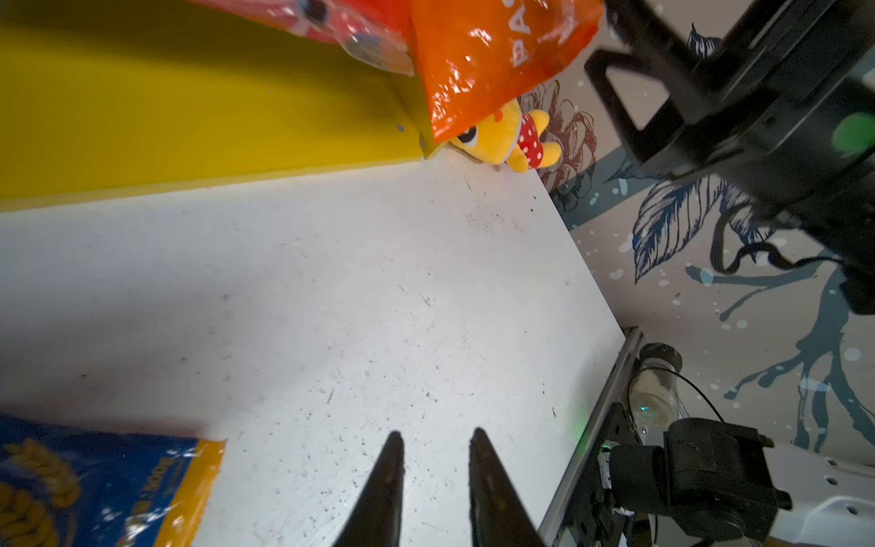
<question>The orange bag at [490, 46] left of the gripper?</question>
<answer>No</answer>
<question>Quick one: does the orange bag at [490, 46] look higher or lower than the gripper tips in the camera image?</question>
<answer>Higher</answer>
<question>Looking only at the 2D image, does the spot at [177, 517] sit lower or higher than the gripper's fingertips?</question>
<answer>Lower</answer>
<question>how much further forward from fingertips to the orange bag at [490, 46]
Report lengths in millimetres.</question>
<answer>163 millimetres</answer>
